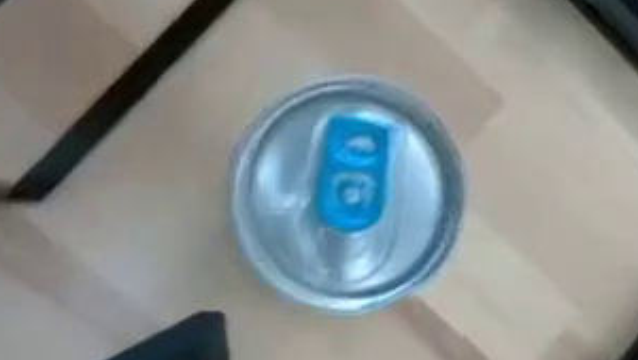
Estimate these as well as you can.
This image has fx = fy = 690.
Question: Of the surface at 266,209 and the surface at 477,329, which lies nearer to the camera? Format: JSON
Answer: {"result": "surface at 266,209"}

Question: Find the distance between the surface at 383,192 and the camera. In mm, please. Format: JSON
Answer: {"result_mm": 153}

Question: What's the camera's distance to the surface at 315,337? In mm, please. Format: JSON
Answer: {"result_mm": 287}

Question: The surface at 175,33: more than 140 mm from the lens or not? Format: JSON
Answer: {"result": true}

